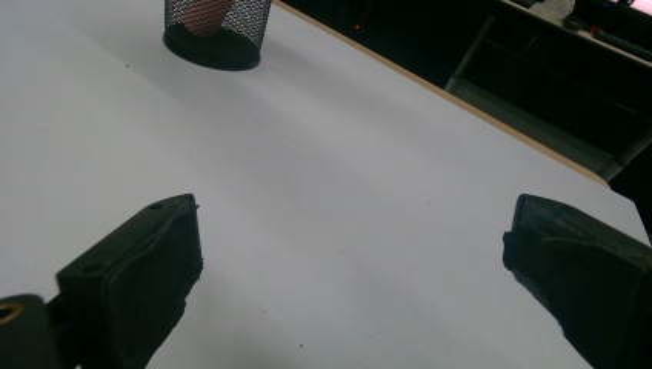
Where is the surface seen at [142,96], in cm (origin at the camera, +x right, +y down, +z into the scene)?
(-11.9, -5.7, 21.5)

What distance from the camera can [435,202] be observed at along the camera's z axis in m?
0.238

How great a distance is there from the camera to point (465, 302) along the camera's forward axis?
0.585 ft

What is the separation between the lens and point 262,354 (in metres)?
0.125

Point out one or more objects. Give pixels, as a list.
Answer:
- mesh cup (216, 29)

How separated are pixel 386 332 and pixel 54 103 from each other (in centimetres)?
21.3

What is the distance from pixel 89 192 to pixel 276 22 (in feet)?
1.126

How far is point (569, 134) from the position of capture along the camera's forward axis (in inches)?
59.10

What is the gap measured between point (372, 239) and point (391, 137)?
124mm

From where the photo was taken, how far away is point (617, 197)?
1.178ft

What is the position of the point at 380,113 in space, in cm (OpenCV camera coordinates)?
(5.2, -6.7, 31.6)

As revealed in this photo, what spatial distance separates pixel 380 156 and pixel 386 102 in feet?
0.343

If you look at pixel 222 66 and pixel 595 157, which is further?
pixel 595 157

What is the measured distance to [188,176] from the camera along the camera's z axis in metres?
0.178

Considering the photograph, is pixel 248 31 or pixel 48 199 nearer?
pixel 48 199

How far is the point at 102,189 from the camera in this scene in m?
0.154

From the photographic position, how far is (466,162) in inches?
11.79

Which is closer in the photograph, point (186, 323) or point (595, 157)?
point (186, 323)
